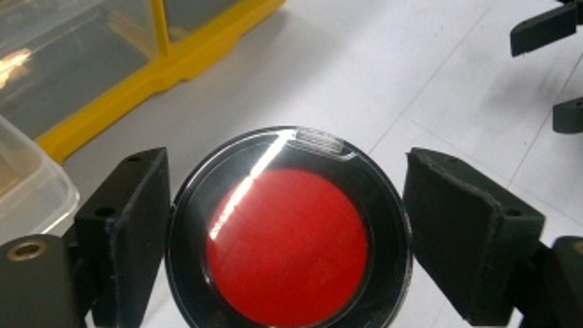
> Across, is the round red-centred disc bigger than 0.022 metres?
yes
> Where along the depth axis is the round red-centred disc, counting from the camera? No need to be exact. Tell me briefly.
Roughly 0.09 metres from the viewpoint.
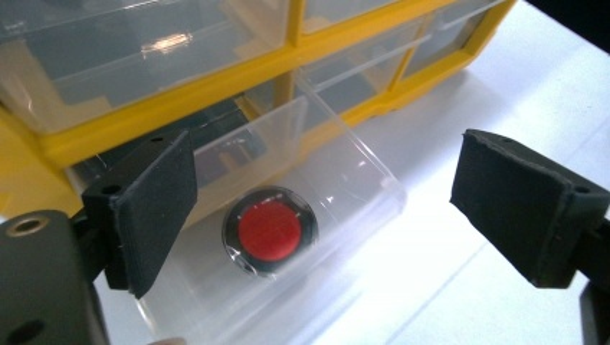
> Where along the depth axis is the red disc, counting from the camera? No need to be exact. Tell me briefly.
Roughly 0.20 metres from the viewpoint.
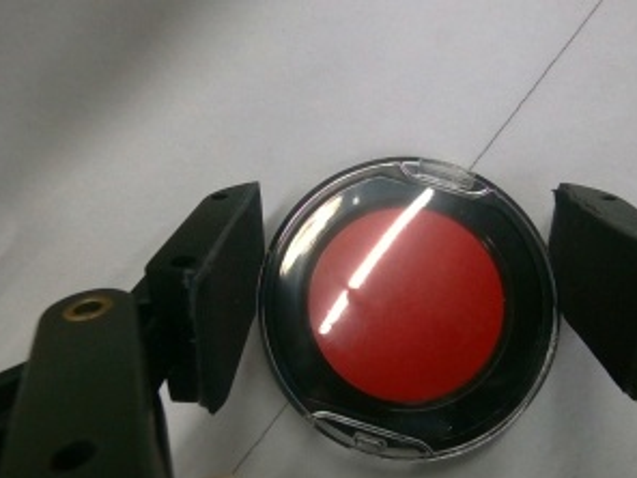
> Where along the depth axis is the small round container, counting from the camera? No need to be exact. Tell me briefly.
Roughly 0.10 metres from the viewpoint.
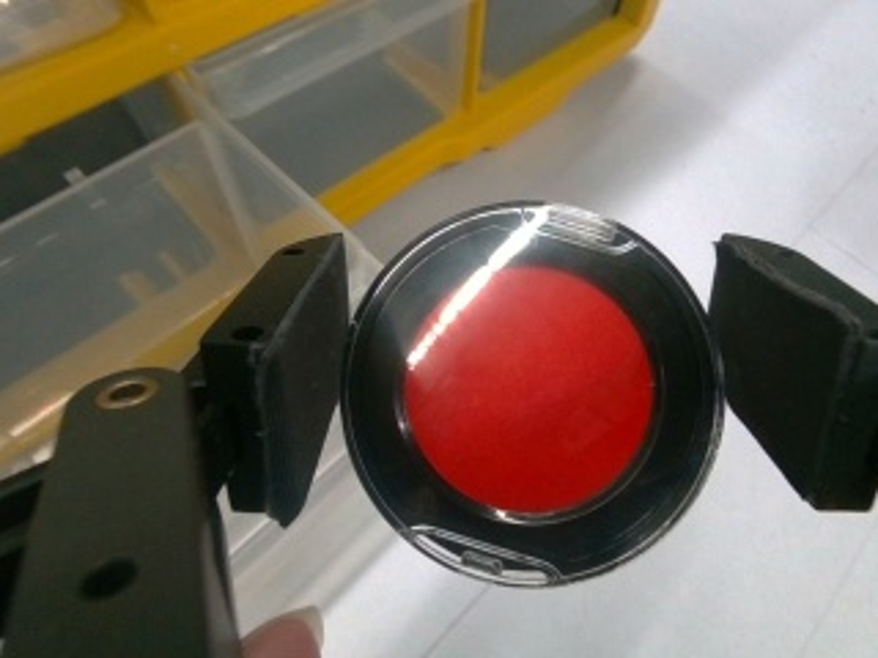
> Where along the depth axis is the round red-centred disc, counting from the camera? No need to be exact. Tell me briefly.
Roughly 0.09 metres from the viewpoint.
